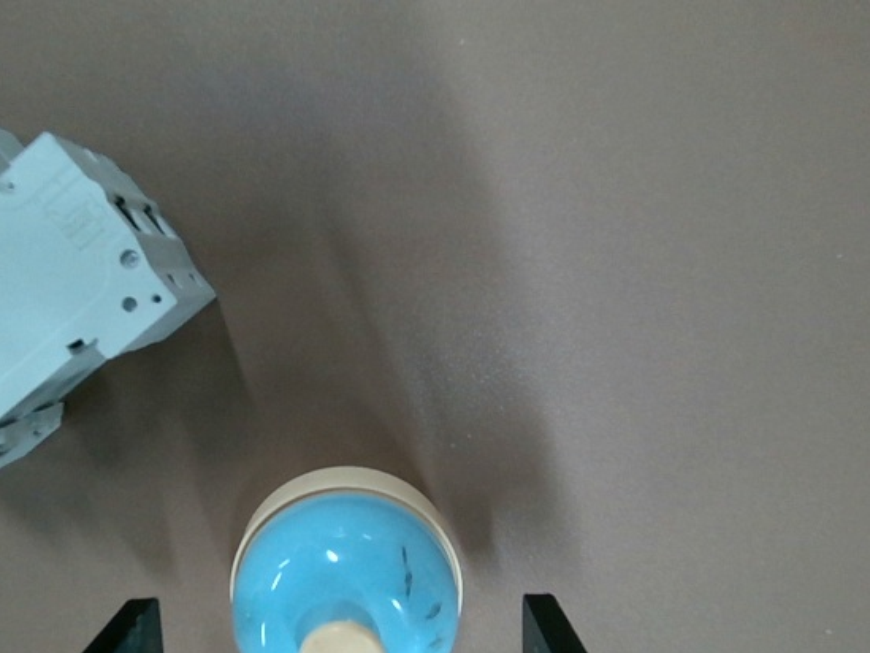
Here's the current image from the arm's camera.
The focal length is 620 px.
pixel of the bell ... column 349, row 612
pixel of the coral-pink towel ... coral-pink towel not visible
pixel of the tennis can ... not in view
